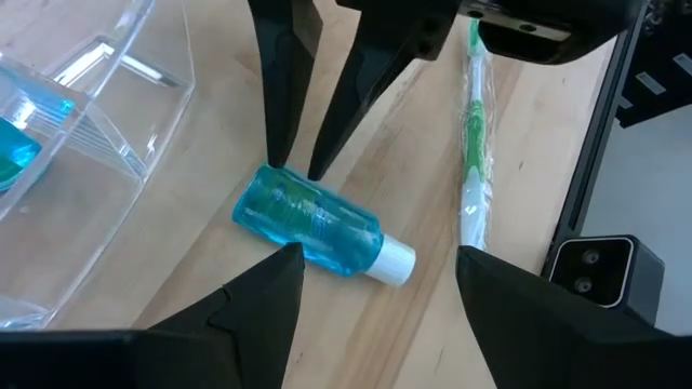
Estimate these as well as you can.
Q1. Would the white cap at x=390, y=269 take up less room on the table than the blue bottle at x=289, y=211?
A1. Yes.

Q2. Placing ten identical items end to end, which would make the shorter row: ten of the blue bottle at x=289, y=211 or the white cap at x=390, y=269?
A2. The white cap.

